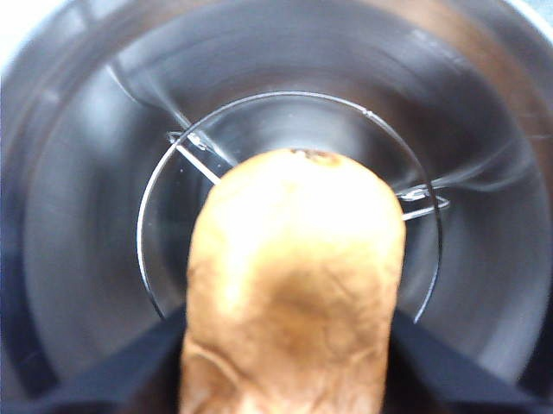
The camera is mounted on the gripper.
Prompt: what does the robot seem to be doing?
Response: It looks like it's putting a potato-like item into a round container, or lifting it out.

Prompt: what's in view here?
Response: A brown potato-like item, a dark shiny round container, a thin wire ring inside it, and blurry dark gripper parts at the bottom edge.

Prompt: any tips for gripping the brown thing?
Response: Grip gently but firmly around its sides.

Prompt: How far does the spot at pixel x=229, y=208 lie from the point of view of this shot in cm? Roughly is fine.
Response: 8cm.

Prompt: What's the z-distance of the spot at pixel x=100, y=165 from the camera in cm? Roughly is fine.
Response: 16cm.

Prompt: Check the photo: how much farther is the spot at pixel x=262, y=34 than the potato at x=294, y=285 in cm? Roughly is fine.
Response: 8cm.

